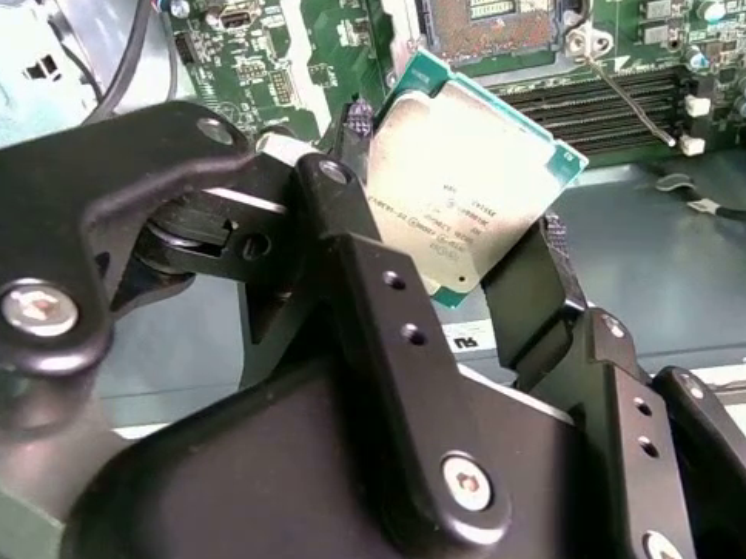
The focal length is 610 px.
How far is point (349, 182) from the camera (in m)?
0.117
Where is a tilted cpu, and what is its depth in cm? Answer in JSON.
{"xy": [460, 184], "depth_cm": 14.5}
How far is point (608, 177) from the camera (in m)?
0.313
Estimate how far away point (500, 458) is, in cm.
8.4
